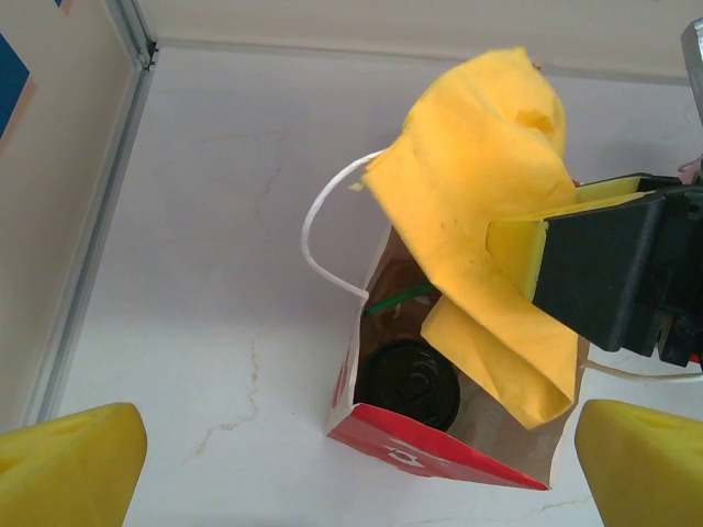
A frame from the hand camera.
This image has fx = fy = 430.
**Are the jaws located left of the takeout coffee in this frame?**
yes

**Would you say the claw sits to the left of the yellow cloth at (472, 165)?**
yes

**Is the red-and-white paper bag at (439, 452) more than 20 cm from the gripper's fingertips in a straight line?**
no

